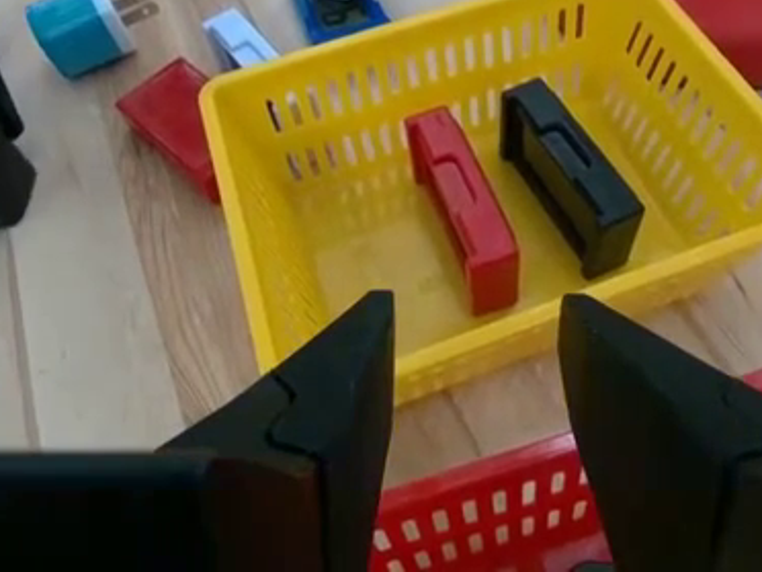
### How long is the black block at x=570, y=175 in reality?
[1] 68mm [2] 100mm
1

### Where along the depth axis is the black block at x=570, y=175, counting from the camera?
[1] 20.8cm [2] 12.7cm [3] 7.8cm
1

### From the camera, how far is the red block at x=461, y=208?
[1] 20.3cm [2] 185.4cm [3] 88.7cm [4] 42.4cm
1

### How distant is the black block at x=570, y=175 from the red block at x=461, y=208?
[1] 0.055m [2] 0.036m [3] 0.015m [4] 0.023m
2

